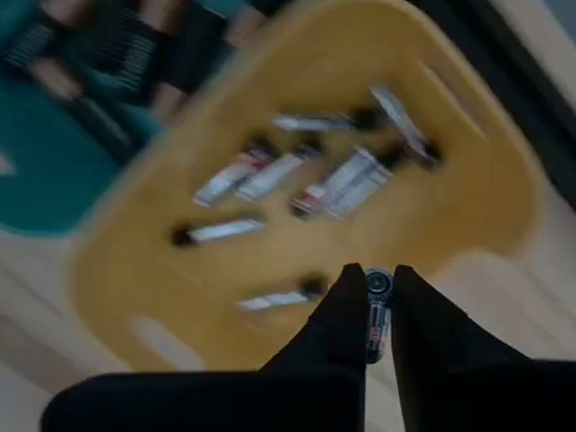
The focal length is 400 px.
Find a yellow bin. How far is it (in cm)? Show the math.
Position in the image: (463, 151)
Endpoints: (72, 276), (488, 89)
Apparent size = √((488 - 72)² + (276 - 89)²) = 456 px
Physical size ≈ 21.5 cm
Distance = focal length · physical size / apparent size = 400 · 21.5 / 456 = 18.9 cm
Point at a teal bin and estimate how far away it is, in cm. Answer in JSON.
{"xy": [11, 179], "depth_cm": 18.7}
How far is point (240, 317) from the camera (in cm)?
20.8
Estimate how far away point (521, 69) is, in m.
0.16
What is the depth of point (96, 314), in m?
0.21
